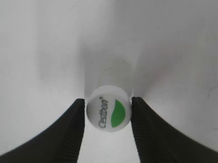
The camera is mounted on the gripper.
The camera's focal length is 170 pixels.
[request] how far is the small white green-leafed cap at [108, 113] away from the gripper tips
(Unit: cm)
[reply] 1.3 cm
